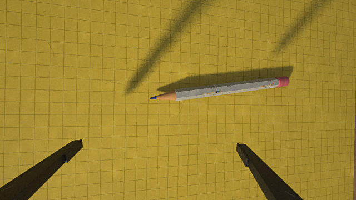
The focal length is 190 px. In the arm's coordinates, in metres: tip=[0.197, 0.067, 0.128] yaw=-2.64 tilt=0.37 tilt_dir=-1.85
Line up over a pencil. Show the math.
Pencil: pixel (223, 89)
Where the gripper would land: (152, 134)
Error right in the picture ~ 0.054 m
Error up in the picture ~ 0.036 m
Picture right, in the arm's axes = (cos(yaw), sin(yaw)) = (cos(-2.64), sin(-2.64)) = (-0.877, -0.481)
Picture up, in the arm's axes = (-sin(yaw), cos(yaw)) = (0.481, -0.877)
Move = error right * picture right + error up * picture up = 0.054 * (-0.877, -0.481) + 0.036 * (0.481, -0.877) = (-0.030, -0.058) m
Target = tip + move = (0.197, 0.067) + (-0.030, -0.058) = (0.167, 0.009) m
Distance to move = sqrt((-0.030)**2 + (-0.058)**2) = 0.065 m
Lined up before moving (within 0.02 m)? 0.065 >= 0.02, so no
